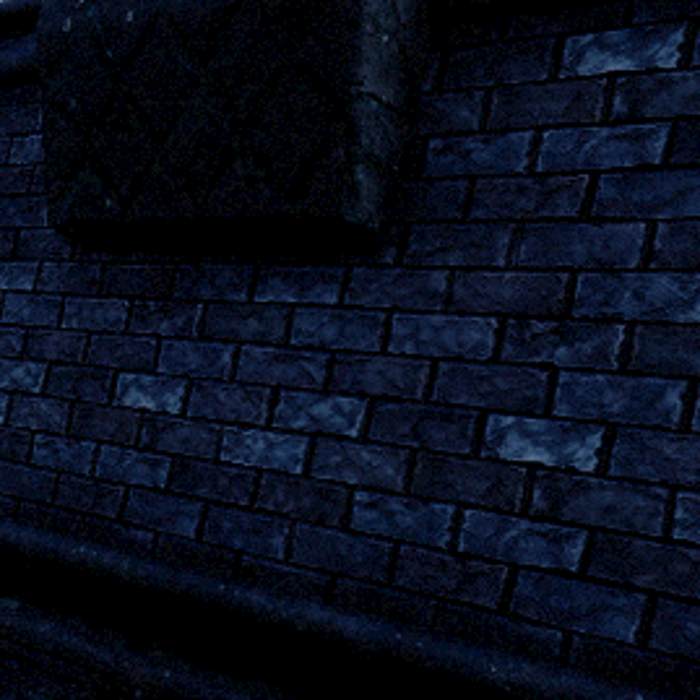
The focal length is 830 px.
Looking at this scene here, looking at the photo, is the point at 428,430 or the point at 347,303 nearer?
the point at 428,430

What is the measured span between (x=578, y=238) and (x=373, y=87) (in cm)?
78

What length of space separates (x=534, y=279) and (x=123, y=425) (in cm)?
162

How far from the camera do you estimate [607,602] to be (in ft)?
7.67

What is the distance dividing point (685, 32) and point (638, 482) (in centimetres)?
132

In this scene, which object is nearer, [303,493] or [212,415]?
[303,493]

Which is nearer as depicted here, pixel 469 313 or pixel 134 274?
pixel 469 313

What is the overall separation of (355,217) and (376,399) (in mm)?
581

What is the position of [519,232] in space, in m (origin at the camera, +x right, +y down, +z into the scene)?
(0.51, -0.33, 2.79)

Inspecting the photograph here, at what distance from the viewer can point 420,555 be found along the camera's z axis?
259 cm

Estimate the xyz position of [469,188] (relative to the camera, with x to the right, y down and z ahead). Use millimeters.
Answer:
(366, -491, 2908)

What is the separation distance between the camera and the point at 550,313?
267 cm

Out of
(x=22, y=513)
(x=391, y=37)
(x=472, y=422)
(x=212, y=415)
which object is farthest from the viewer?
(x=22, y=513)

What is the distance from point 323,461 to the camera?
2.82 metres

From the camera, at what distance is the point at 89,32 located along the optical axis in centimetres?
315

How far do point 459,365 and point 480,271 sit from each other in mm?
305

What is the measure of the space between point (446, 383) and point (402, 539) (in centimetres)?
52

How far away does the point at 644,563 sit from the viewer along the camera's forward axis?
7.66 ft

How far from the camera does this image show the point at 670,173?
2.65 m

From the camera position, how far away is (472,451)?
8.62ft

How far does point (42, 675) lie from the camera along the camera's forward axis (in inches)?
127

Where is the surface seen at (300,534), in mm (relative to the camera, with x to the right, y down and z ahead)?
(-172, 636, 2777)

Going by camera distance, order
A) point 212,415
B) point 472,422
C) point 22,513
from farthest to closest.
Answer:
point 22,513, point 212,415, point 472,422
